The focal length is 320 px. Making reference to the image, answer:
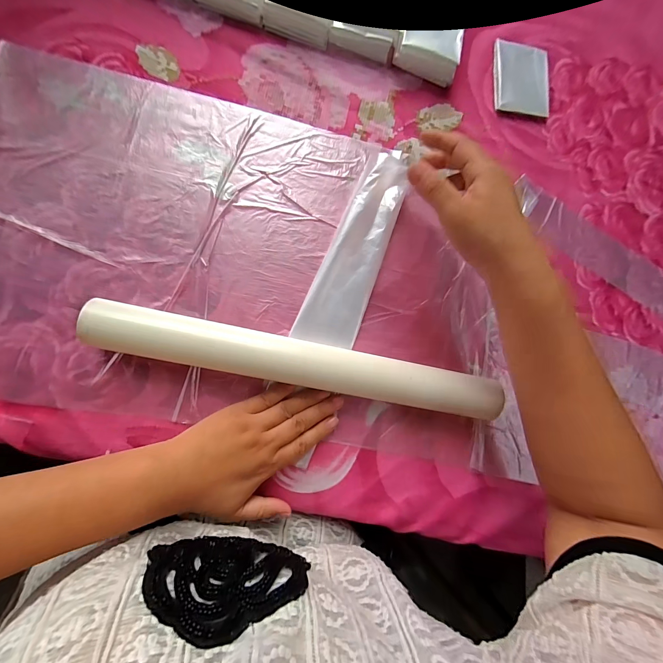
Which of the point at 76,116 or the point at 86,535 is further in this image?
the point at 76,116

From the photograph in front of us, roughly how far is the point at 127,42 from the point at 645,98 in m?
0.572

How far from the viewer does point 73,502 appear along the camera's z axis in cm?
20.3

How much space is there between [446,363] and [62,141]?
0.408 m

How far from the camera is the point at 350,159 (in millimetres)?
326

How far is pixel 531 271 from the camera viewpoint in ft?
0.711

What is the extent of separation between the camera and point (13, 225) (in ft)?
0.892

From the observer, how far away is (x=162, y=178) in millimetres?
295

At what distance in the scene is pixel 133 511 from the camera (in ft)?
0.735

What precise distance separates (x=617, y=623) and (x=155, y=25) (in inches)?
22.06

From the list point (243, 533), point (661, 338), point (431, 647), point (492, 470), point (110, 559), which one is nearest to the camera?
point (431, 647)

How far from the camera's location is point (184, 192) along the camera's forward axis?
0.977ft

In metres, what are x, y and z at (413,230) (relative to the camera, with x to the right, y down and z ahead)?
(0.085, -0.104, 0.333)

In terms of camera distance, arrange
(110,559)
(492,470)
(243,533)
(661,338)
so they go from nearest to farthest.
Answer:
1. (110,559)
2. (243,533)
3. (492,470)
4. (661,338)

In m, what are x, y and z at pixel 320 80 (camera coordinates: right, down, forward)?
(-0.011, -0.253, 0.325)

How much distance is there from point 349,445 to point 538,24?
0.515 metres

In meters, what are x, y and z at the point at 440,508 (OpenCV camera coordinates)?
(0.107, 0.174, 0.317)

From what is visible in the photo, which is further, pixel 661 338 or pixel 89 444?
pixel 661 338

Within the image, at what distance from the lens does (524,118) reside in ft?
1.192

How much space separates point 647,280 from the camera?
0.368 meters

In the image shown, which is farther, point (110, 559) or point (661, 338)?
point (661, 338)

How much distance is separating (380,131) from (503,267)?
0.687ft

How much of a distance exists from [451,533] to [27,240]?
471mm
